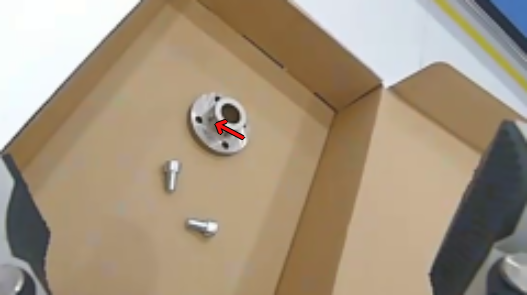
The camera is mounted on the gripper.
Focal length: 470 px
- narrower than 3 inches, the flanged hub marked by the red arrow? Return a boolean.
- true
